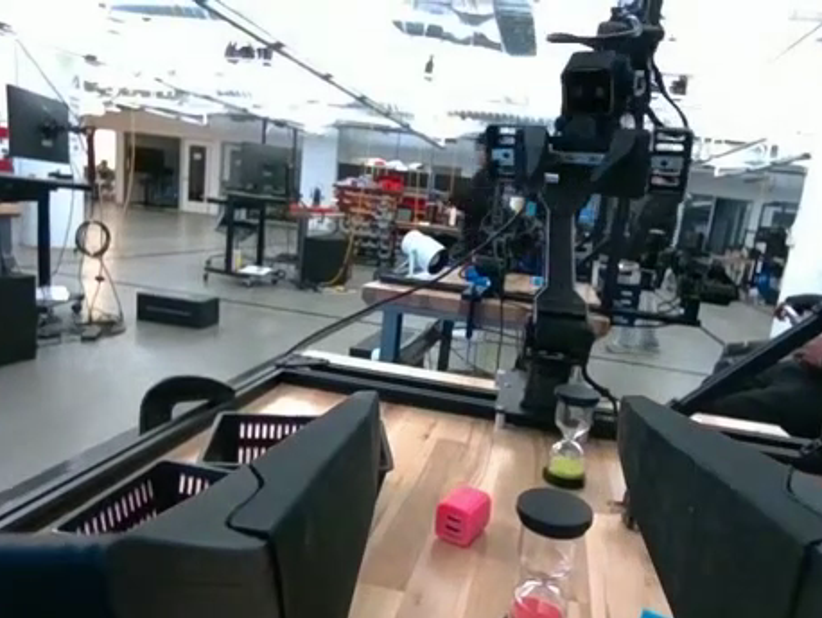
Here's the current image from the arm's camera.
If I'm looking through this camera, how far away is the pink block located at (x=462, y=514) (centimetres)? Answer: 47cm
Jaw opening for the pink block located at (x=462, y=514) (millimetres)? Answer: 53mm
